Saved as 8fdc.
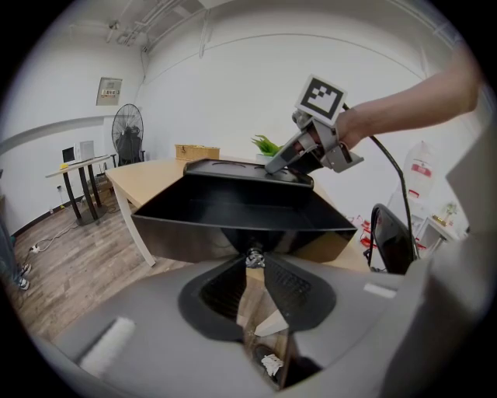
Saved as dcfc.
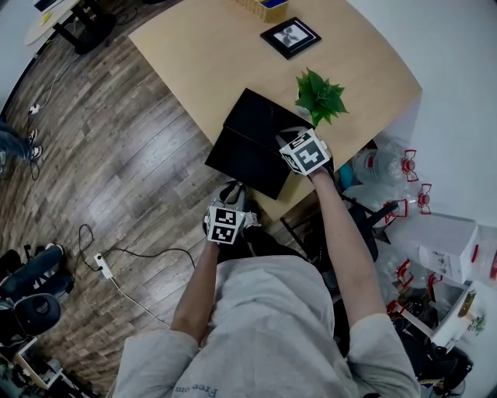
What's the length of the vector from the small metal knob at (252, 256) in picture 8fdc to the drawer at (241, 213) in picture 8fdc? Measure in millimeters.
A straight line from the small metal knob at (252, 256) in picture 8fdc to the drawer at (241, 213) in picture 8fdc would be 101 millimeters long.
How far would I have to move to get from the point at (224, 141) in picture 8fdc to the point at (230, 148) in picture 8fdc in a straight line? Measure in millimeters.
From the point at (224, 141) in picture 8fdc to the point at (230, 148) in picture 8fdc it is 110 millimeters.
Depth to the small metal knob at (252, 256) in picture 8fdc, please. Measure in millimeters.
From the lens, the small metal knob at (252, 256) in picture 8fdc is about 108 millimeters away.
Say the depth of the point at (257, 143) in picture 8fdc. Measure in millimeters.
Measured from the camera, the point at (257, 143) in picture 8fdc is 354 millimeters away.
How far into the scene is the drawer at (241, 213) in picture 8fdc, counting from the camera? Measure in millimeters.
The z-distance from the camera to the drawer at (241, 213) in picture 8fdc is 202 millimeters.
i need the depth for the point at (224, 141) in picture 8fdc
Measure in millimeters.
The distance from the camera to the point at (224, 141) in picture 8fdc comes out to 1115 millimeters.
